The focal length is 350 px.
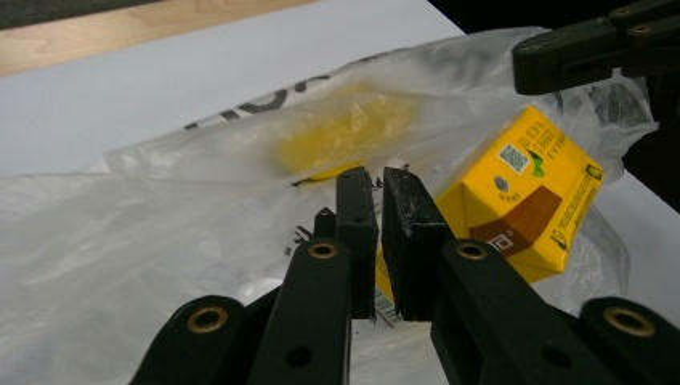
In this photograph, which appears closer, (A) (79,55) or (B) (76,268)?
(B) (76,268)

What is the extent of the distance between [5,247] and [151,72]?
134 mm

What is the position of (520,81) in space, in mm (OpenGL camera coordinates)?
(89, 55, -171)

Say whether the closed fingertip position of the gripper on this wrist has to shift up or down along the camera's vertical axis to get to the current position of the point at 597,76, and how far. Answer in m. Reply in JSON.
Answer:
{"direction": "up", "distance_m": 0.056}

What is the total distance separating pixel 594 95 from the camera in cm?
24.5

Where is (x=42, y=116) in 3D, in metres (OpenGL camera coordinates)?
(-0.169, 0.044, -0.196)

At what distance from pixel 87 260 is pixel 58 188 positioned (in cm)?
4.4

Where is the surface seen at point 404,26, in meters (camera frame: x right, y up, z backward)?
(0.066, 0.170, -0.355)

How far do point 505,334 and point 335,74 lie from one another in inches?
8.16

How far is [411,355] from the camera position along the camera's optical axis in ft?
0.609

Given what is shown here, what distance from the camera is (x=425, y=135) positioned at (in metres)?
0.261

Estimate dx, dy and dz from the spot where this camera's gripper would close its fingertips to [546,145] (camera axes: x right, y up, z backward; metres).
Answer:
(0.067, 0.020, -0.017)

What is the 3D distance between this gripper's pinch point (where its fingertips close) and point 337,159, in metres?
0.122

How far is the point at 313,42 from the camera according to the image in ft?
0.987

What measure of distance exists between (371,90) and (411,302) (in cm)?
18.4

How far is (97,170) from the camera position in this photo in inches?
7.33

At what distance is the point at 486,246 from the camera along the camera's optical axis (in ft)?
0.245

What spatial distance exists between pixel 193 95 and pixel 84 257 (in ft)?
0.400

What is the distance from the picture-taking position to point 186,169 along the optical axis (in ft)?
0.653

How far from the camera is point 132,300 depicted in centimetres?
16.0

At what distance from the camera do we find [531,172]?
0.118 meters

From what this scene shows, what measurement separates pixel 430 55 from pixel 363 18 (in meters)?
0.124

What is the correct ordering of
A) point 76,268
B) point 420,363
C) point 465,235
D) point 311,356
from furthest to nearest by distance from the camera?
point 420,363 > point 76,268 > point 465,235 > point 311,356

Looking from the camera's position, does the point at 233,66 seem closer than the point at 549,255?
No

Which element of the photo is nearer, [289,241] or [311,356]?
[311,356]

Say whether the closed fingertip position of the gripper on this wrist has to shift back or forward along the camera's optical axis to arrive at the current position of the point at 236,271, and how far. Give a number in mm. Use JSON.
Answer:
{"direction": "forward", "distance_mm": 73}

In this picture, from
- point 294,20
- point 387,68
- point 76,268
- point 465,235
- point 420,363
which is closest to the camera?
point 465,235
